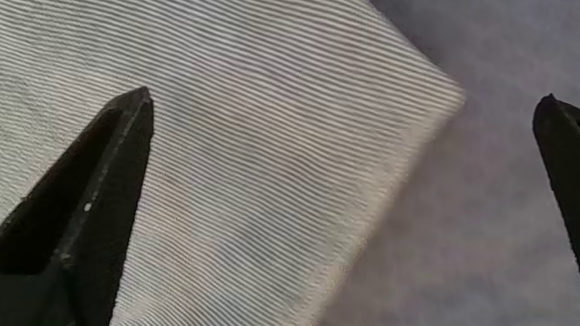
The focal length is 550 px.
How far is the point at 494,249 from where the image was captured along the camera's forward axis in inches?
6.21

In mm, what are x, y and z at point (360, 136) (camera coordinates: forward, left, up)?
(134, -17, 7)

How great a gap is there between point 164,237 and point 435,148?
0.078 m

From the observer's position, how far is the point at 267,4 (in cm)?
13.0

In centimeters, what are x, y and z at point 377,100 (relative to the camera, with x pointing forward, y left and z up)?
(13.1, -2.1, 1.5)

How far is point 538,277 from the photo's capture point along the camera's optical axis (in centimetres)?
16.0

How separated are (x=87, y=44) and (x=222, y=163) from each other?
0.047m

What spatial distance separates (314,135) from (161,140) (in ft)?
0.140

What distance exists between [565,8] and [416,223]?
69mm

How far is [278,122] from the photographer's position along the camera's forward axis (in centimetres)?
13.8

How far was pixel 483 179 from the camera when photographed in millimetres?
151

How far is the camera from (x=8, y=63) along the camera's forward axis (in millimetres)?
146

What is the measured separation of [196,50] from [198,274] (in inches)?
2.35

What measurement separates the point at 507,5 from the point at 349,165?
59 mm

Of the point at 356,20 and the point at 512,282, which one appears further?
the point at 512,282

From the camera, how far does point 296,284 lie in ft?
0.471

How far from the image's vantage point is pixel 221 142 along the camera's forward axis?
0.144 metres

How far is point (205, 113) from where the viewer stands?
0.143 meters

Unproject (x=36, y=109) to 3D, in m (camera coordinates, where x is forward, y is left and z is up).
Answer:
(0.150, 0.069, 0.015)
